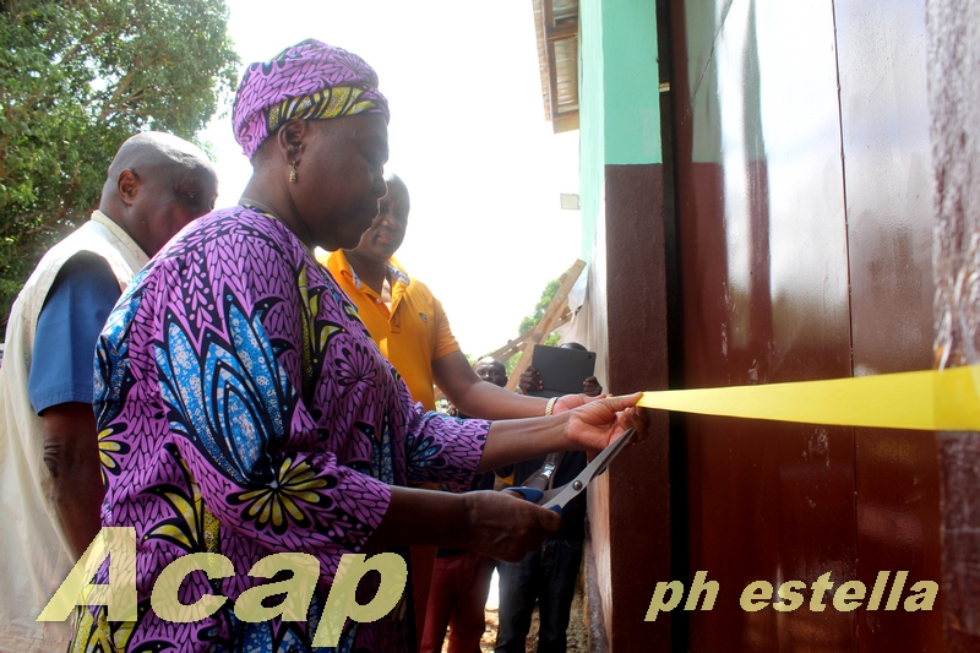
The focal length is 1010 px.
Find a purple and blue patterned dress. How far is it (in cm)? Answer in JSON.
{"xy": [255, 435], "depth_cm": 132.5}
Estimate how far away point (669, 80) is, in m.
2.58
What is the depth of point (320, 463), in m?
1.37
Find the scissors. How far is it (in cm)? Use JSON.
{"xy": [577, 482], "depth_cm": 164.1}
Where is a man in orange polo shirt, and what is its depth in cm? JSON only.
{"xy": [419, 341], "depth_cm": 261.9}
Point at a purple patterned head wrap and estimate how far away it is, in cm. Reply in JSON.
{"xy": [303, 91], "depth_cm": 151.2}
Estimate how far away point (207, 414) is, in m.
1.33
